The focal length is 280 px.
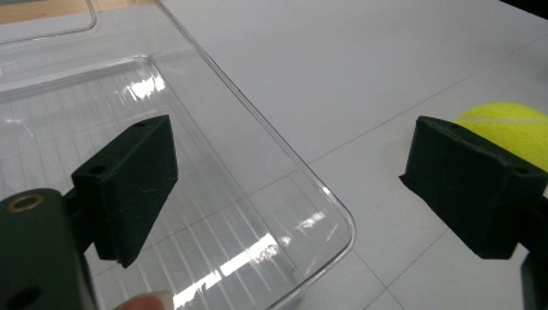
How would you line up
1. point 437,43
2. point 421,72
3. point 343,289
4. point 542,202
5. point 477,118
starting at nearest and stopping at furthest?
1. point 542,202
2. point 343,289
3. point 477,118
4. point 421,72
5. point 437,43

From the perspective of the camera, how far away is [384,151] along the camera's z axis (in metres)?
0.226

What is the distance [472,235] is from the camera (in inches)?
2.90

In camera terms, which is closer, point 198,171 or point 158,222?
point 158,222

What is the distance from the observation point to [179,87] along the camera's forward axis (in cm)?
24.6

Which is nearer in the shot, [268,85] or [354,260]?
[354,260]

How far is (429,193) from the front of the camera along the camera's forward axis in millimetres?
88

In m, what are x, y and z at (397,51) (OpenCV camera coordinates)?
(0.149, -0.126, 0.337)

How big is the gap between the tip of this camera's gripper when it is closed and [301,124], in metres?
0.130

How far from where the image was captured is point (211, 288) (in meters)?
0.145

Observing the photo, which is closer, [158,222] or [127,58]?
[158,222]

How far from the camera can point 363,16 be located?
0.388 meters

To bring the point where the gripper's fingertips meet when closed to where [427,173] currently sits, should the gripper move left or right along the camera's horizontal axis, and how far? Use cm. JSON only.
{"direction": "right", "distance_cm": 4.4}

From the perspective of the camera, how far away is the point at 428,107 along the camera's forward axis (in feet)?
0.895

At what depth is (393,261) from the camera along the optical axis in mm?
169

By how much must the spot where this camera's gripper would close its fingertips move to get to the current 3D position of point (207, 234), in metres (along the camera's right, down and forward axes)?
(-0.044, 0.051, 0.056)

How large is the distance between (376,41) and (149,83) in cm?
26.7

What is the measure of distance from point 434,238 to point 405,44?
0.263m

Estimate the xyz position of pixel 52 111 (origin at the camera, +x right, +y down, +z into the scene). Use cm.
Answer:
(-16.8, -3.3, 21.1)

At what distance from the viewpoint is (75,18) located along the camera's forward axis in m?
0.306

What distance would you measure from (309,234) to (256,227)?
33 millimetres

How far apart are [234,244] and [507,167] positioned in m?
0.133

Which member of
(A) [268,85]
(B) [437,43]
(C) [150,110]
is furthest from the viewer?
(B) [437,43]

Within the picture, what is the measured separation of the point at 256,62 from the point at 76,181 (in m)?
0.245

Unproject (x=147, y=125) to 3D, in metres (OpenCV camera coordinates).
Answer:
(-0.039, -0.009, 0.086)

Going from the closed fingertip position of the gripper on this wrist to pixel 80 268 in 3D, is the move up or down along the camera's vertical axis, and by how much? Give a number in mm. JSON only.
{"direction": "down", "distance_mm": 24}

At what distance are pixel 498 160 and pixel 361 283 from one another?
0.116 m
